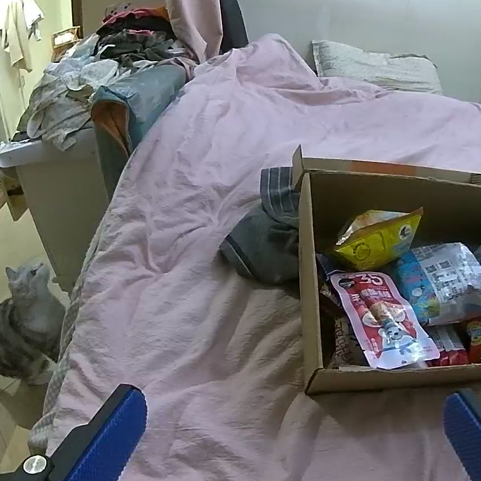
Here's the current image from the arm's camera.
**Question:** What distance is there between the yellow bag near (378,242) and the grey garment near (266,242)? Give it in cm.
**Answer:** The distance is about 14.8 cm.

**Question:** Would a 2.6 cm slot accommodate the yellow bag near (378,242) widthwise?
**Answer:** Nope.

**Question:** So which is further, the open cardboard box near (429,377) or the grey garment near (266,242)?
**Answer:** The grey garment is further.

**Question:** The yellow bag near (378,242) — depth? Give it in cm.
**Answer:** 30.5 cm, roughly.

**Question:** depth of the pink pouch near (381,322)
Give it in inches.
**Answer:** I'd say 10.6 in.

